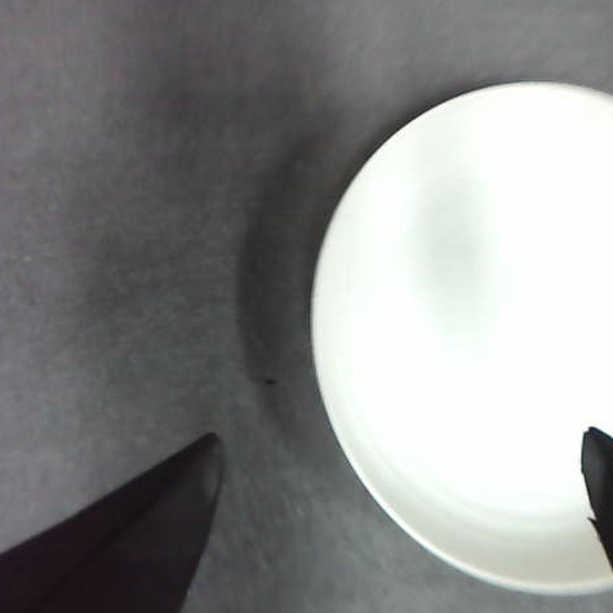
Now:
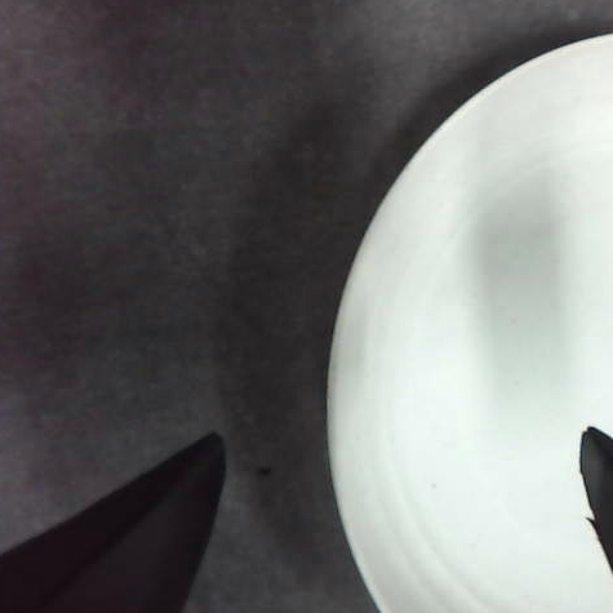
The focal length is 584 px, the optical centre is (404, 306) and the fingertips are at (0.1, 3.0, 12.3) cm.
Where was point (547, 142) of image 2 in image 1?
[464, 159]
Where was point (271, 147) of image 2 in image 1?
[274, 161]
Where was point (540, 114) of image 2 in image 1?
[457, 139]
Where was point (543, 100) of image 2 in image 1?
[460, 129]
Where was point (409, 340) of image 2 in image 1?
[371, 293]
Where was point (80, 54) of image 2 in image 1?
[148, 104]
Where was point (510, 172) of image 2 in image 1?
[438, 180]
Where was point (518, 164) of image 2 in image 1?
[443, 174]
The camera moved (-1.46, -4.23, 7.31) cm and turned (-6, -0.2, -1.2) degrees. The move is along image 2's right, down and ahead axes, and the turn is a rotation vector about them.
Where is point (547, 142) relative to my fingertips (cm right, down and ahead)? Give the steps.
Same point in image 1: (464, 159)
Lens distortion: small
With the camera's turn undone = (464, 159) rotated by (6, 0.2, 1.2) degrees = (472, 93)
Parallax in x = 472 - 547 = -75 px
Pixels from centre = 472 - 404 = 68 px
Depth = (focal length × move right - pixels from centre × move ahead) / parallax = (584 × (-1.46) - 68 × 7.31) / (-75) = (-852.64 - 497.08) / (-75) = -1349.72 / (-75) = 18.0 cm
Right of the camera = (x - centre x) × depth / focal length = (547 - 404) × 18.0 / 584 = 4.4 cm
Down from the camera = (y - centre y) × depth / focal length = (142 - 306) × 18.0 / 584 = -5.1 cm
Offset = (right, down, depth) - fingertips = (4.4, -5.1, 18.0) - (0.1, 3.0, 12.3) = (4.3, -8.1, 5.7) cm
Between the fingers? no
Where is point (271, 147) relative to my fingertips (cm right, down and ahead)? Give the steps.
Same point in image 1: (274, 161)
Lens distortion: small
With the camera's turn undone = (274, 161) rotated by (6, 0.2, 1.2) degrees = (276, 91)
Parallax in y = 91 - 147 = -56 px
Pixels from centre = 91 - 306 = -215 px
Depth = (focal length × move down - pixels from centre × move ahead) / parallax = (584 × (-4.23) - (-215) × 7.31) / (-56) = (-2470.32 - (-1571.65)) / (-56) = -898.67 / (-56) = 16.0 cm
Right of the camera = (x - centre x) × depth / focal length = (271 - 404) × 16.0 / 584 = -3.6 cm
Down from the camera = (y - centre y) × depth / focal length = (147 - 306) × 16.0 / 584 = -4.4 cm
Offset = (right, down, depth) - fingertips = (-3.6, -4.4, 16.0) - (0.1, 3.0, 12.3) = (-3.7, -7.4, 3.7) cm
Between the fingers? no
